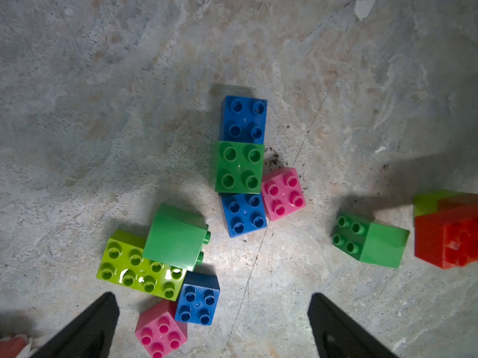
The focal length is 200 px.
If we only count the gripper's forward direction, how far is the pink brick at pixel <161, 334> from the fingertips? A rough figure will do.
3 centimeters or so.
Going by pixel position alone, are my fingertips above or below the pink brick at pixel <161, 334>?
The fingertips appear above the pink brick at pixel <161, 334> in the photo.
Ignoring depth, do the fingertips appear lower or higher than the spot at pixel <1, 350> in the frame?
The fingertips are higher in the frame.
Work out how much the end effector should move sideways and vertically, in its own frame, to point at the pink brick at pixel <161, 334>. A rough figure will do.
You'd move 4 centimeters left and 8 centimeters down.
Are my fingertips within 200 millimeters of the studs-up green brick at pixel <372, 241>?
Yes
